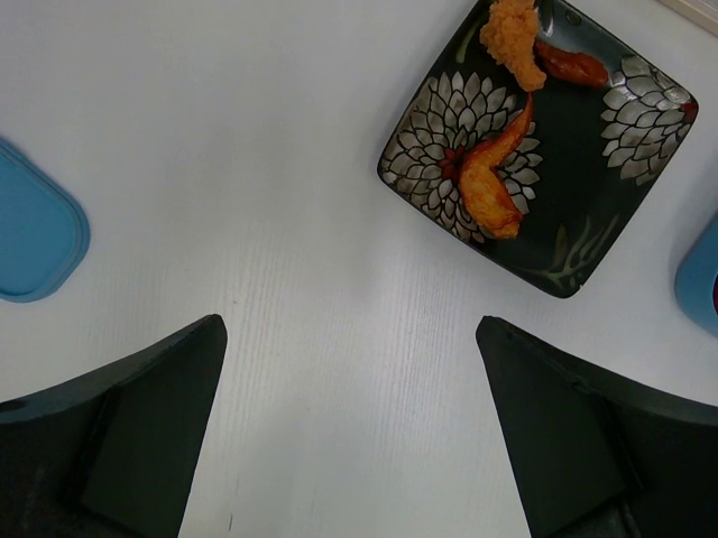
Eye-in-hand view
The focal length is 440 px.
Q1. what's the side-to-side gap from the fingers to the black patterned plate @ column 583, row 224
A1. 0.182m right, approximately.

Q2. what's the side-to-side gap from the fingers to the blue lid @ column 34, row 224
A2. 0.262m left, approximately.

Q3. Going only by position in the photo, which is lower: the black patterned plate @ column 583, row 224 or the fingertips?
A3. In the photo, the fingertips appear lower than the black patterned plate @ column 583, row 224.

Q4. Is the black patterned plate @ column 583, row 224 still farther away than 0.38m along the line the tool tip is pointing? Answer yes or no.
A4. No

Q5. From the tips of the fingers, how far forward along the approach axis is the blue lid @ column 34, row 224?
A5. Approximately 0.171m.

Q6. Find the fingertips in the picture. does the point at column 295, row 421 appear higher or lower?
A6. The point at column 295, row 421 is lower in the picture.

